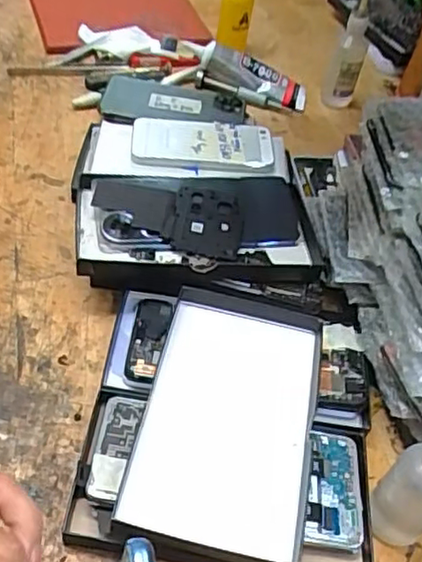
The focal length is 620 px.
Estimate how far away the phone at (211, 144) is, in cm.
55.0
